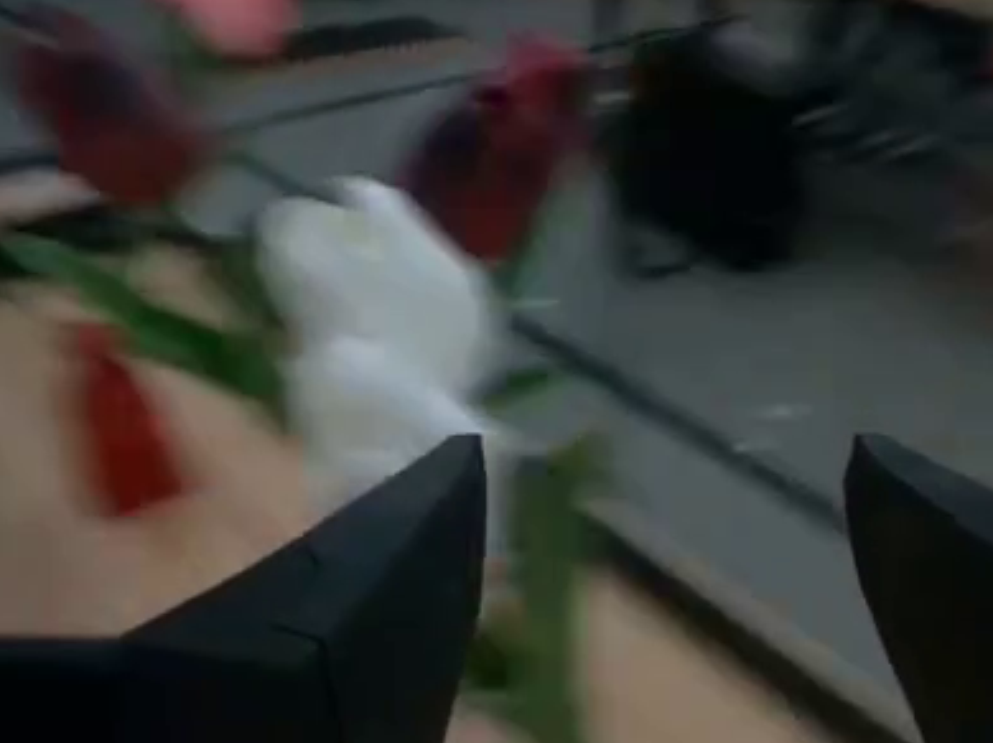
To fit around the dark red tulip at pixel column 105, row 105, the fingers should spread 0.03 m.
